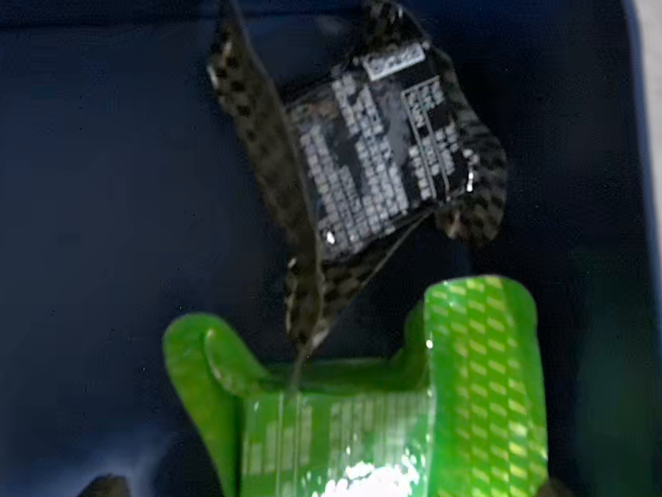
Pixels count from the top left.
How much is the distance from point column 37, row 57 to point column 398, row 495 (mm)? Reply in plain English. The real-world distance between point column 37, row 57 and point column 398, row 495 is approximately 110 mm.
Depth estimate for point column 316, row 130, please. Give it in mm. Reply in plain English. The estimated depth of point column 316, row 130 from the camera is 103 mm.
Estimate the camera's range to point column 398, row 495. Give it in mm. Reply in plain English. The camera sees point column 398, row 495 at a depth of 112 mm.
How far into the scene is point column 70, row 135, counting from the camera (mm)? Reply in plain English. Point column 70, row 135 sits 108 mm from the camera.
